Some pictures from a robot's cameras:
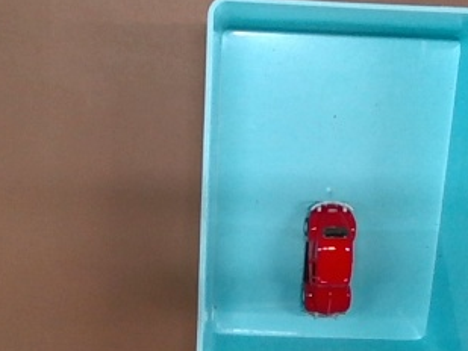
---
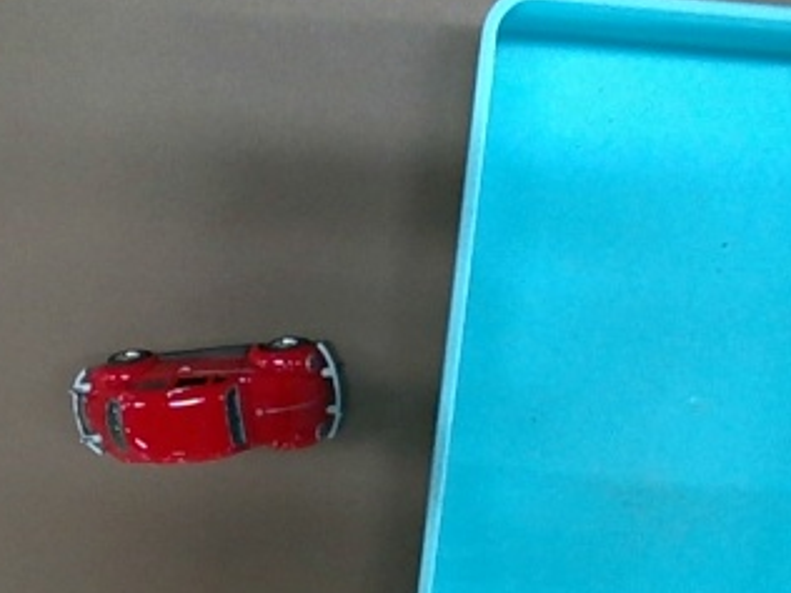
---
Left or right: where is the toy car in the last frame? left
